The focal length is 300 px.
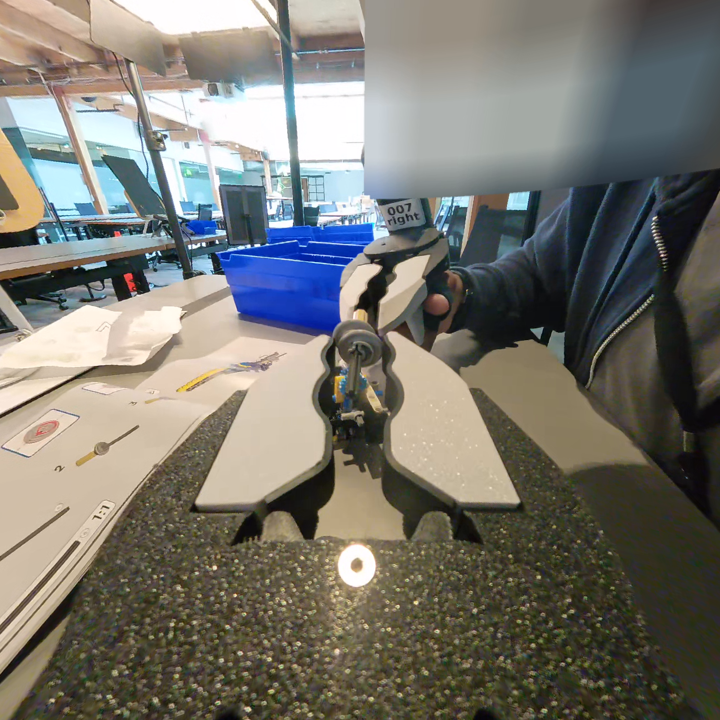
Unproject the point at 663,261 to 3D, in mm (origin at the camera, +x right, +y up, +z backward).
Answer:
(225, 73, -224)

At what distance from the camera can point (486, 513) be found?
0.202 feet

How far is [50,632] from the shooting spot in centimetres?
13.7

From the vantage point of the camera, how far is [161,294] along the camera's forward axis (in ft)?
2.13

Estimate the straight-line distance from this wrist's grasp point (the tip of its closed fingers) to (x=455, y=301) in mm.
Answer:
225

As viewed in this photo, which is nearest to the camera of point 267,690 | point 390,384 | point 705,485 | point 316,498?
point 267,690

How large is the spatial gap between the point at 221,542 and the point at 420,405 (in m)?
0.06

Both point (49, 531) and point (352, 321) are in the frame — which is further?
point (49, 531)

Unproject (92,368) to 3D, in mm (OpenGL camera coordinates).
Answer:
(-315, -10, -356)

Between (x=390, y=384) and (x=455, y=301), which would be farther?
(x=455, y=301)

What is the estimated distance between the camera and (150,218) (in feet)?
8.02

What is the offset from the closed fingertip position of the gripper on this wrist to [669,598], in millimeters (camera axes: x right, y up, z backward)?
(156, -129, -7)

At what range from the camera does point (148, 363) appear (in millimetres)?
369

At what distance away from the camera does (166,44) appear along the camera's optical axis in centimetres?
472.5

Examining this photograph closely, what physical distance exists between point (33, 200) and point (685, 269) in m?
0.69

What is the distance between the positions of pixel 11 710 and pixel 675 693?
21.2 cm

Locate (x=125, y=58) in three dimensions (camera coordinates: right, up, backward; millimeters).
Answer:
(-475, 611, -612)

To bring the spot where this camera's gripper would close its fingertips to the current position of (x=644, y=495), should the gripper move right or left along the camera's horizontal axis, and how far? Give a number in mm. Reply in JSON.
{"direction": "right", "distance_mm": 194}

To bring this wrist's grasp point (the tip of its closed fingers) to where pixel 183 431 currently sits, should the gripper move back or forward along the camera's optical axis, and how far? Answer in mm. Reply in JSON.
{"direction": "forward", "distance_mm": 60}

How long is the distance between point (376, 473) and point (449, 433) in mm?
156

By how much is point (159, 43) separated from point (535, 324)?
0.97m

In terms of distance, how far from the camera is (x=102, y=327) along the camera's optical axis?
418 mm

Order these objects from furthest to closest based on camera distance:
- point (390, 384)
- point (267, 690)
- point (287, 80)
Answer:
point (287, 80), point (390, 384), point (267, 690)

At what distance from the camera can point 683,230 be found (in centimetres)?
21.7

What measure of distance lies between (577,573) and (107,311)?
23.93 inches

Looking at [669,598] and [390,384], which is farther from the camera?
[669,598]

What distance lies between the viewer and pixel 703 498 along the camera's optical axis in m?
0.20
